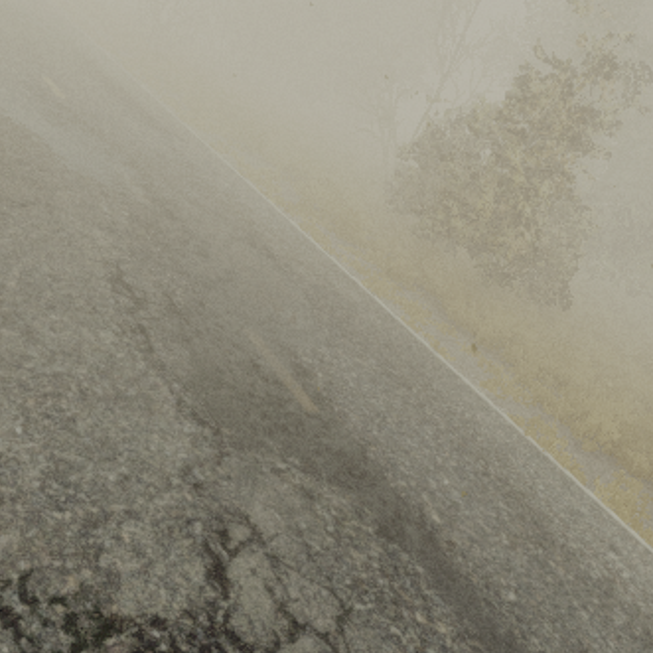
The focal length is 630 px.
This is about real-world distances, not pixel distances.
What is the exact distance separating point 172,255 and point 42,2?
22703 mm

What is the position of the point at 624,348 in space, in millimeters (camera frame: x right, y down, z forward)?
(8330, 677, 17094)

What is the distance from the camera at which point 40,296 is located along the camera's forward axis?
5.88 metres

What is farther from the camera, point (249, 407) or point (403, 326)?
point (403, 326)

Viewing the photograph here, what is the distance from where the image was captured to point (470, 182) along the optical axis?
46.4 ft

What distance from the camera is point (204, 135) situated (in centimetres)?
1807

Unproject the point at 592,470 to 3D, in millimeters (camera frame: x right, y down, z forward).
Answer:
(3792, 2073, 8543)

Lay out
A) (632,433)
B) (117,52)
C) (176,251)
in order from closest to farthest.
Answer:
(176,251), (632,433), (117,52)

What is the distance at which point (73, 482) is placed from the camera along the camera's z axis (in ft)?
13.1

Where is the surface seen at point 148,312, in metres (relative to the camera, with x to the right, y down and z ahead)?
(-1.73, -0.09, 6.44)

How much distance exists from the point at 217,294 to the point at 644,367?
12903 millimetres

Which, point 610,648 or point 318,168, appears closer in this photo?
point 610,648

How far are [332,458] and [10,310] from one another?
295 cm

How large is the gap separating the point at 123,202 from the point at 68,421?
524 centimetres

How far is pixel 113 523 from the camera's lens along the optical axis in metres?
3.79

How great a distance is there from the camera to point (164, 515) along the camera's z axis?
4.00 meters

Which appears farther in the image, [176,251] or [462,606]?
[176,251]

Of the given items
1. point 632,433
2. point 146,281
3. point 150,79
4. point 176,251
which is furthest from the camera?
point 150,79

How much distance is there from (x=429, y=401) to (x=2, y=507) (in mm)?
5017

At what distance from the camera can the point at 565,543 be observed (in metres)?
5.83

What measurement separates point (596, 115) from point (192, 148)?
8.76 metres
